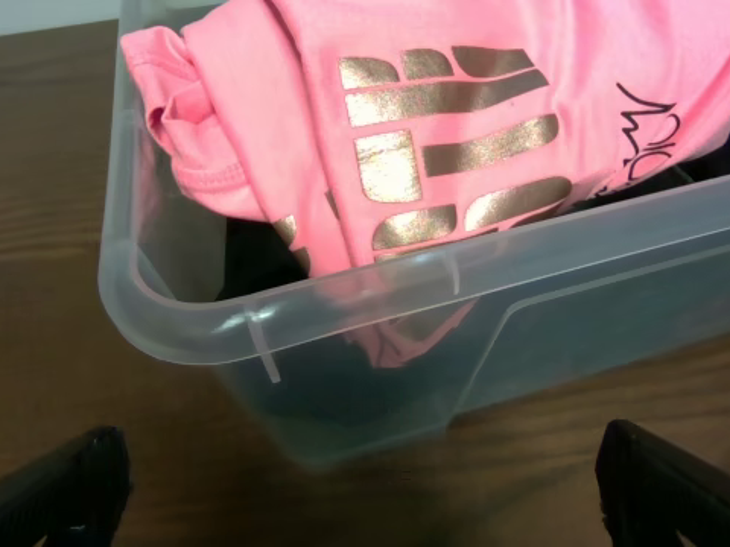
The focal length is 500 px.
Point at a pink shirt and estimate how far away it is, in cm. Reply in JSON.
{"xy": [470, 122], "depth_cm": 13.9}
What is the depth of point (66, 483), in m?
0.08
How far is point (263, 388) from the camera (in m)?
0.14
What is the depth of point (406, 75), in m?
0.14
